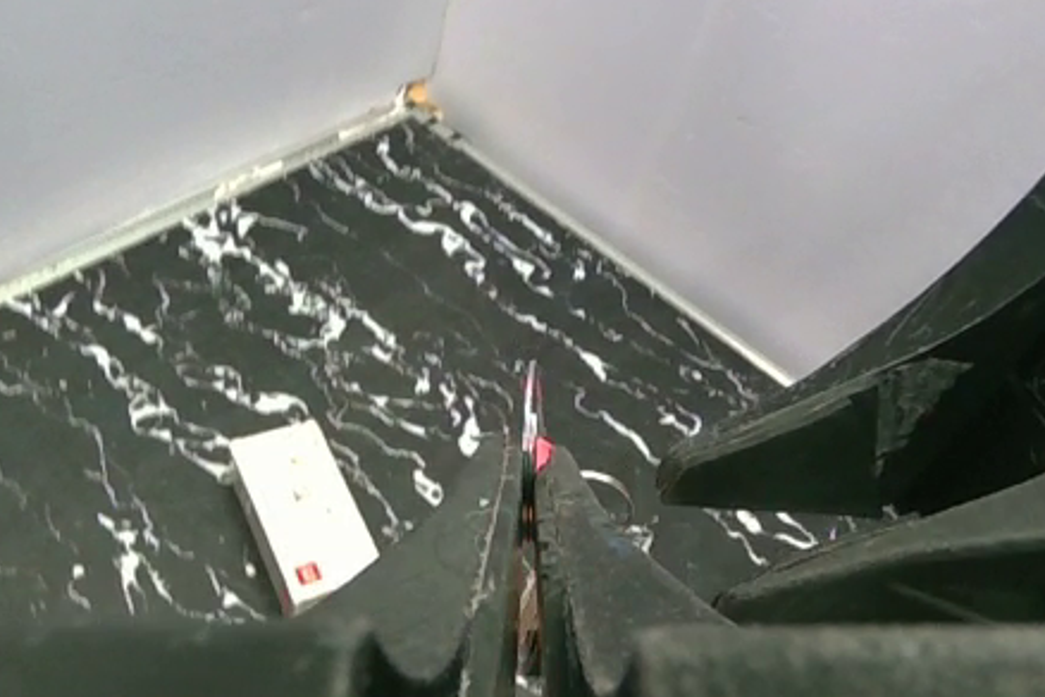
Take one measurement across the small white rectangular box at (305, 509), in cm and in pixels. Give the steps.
Physical span ≈ 5.6 cm
Endpoints: (253, 531), (348, 492)
Apparent span = √((348 - 253)² + (531 - 492)²) = 103 px
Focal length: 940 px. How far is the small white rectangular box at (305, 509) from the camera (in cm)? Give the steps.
Depth = focal length · physical span / apparent span = 940 · 5.6 / 103 = 51.1 cm
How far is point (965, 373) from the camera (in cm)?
21.8
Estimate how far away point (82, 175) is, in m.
0.65
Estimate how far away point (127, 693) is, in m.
0.03
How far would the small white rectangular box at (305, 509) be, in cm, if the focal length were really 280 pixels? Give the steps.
Depth = focal length · physical span / apparent span = 280 · 5.6 / 103 = 15.2 cm
